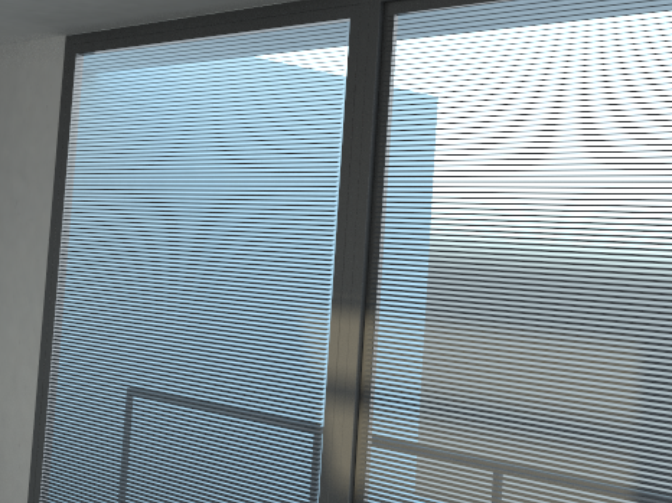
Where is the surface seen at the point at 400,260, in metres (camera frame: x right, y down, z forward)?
(0.22, 0.03, 4.58)

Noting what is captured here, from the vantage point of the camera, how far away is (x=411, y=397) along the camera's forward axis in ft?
15.0

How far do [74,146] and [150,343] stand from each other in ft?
3.74

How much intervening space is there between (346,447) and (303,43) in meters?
1.56

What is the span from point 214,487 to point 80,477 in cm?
95

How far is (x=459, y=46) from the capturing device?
4497mm

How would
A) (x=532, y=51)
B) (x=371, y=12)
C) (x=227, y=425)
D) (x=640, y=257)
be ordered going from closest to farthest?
1. (x=640, y=257)
2. (x=532, y=51)
3. (x=371, y=12)
4. (x=227, y=425)

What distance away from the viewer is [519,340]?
424cm

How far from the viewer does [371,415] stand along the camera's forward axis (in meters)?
4.68

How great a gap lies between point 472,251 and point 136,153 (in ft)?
6.22

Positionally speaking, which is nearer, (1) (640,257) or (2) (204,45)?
(1) (640,257)

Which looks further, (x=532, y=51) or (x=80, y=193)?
(x=80, y=193)

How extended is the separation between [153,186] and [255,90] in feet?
2.43

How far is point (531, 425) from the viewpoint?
418 cm

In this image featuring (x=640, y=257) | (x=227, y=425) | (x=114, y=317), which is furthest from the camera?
(x=114, y=317)

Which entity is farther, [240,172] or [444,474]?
[240,172]

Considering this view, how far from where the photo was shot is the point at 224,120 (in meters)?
5.27

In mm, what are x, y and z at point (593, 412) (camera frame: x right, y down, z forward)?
(781, 490, 4069)

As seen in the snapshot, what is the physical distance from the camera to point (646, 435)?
3.94 m

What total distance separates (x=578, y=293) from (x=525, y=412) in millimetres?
425

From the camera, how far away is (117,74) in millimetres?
5840

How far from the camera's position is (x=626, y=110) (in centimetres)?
400

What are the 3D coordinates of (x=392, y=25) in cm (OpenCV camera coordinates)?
(21, -83, 471)
